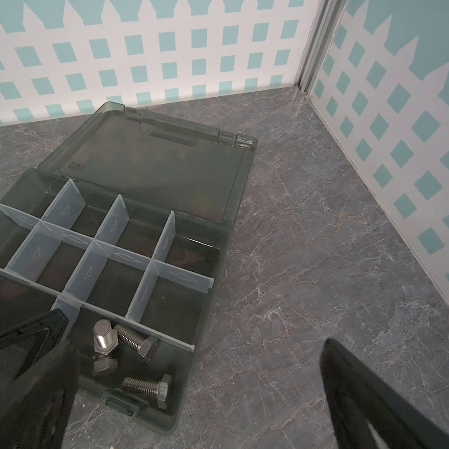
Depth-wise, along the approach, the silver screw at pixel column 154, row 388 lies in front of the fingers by 90 millimeters.
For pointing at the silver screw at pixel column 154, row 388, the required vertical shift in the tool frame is down.
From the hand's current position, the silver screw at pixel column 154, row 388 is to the left.
